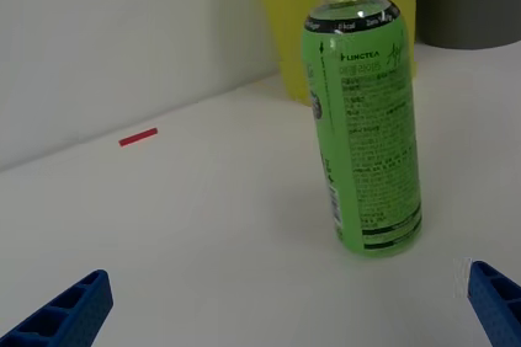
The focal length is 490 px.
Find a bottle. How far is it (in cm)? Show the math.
Position in the image: (366, 115)
Edges: (310, 99), (412, 90)
Apparent size = √((412 − 310)² + (99 − 90)²) = 102 px
True size ≈ 6.0 cm
Distance from the camera = focal length × true size / apparent size = 490 × 6.0 / 102 = 28.8 cm
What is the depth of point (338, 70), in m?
0.27
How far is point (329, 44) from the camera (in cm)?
26.2
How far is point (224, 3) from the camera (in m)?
0.61
